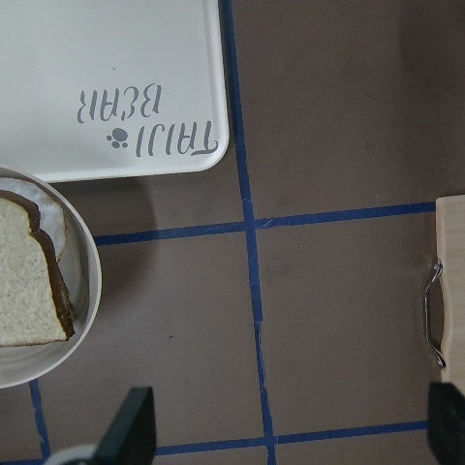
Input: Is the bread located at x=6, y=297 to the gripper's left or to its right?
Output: left
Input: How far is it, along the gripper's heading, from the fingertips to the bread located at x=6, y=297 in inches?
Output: 8.3
